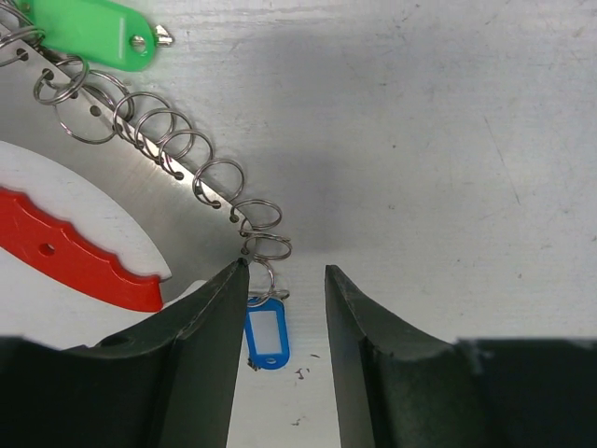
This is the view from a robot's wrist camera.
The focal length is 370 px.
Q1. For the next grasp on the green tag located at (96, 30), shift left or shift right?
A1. Should be left.

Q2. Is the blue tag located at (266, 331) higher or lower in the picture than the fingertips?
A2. In the picture, the blue tag located at (266, 331) appears lower than the fingertips.

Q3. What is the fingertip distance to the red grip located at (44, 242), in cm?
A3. 11.5 centimetres, roughly.

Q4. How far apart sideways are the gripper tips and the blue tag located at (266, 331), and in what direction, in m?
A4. About 0.011 metres to the left.

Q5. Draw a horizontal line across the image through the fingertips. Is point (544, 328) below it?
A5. Yes.

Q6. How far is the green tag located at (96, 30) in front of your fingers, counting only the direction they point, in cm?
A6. Roughly 5.7 centimetres ahead of the tips.

